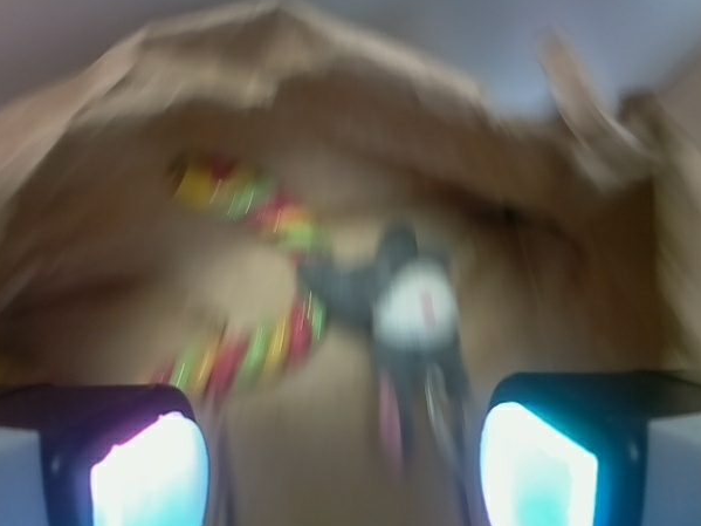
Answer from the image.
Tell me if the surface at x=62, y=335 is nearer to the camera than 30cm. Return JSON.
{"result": true}
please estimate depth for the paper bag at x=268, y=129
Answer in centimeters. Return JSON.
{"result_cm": 12.7}
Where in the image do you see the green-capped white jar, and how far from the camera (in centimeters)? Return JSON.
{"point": null, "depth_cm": null}
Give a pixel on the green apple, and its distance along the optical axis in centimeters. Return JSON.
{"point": null, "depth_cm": null}
